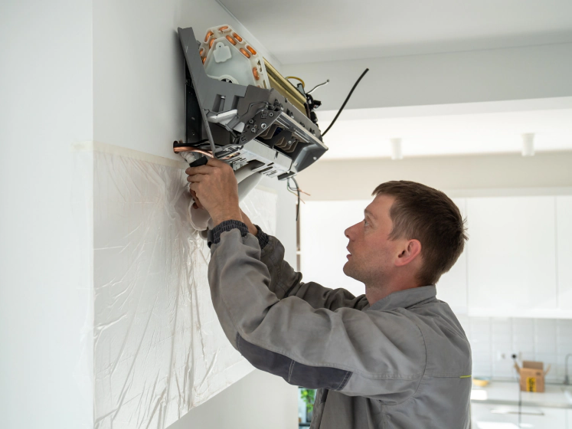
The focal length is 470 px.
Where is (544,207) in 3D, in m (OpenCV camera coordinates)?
(1.74, -0.04, 3.17)

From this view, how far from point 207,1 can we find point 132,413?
3.09ft

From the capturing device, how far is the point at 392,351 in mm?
806

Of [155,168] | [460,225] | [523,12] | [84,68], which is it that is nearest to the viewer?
[84,68]

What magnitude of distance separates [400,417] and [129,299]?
556mm

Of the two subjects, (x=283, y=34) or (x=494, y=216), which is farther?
(x=494, y=216)

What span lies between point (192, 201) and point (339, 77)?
0.93 meters

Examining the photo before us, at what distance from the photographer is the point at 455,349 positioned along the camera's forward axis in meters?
0.90

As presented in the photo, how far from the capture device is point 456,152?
355 cm

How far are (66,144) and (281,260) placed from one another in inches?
24.0

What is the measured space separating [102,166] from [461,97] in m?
1.31

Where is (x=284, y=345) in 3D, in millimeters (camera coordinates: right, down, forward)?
(-3, 218, 779)

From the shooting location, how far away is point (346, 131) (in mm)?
2841

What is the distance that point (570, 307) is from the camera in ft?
10.3

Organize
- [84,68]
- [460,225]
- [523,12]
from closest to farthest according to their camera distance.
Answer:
[84,68]
[460,225]
[523,12]

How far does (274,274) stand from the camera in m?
1.19

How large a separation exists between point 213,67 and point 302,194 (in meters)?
2.87

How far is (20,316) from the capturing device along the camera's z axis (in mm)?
748

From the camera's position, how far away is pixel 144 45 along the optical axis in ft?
2.84

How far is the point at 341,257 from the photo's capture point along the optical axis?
11.3ft

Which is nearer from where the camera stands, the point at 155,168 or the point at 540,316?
the point at 155,168

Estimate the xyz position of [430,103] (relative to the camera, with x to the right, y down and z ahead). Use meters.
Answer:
(0.51, -0.39, 1.64)

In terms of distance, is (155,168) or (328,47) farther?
(328,47)
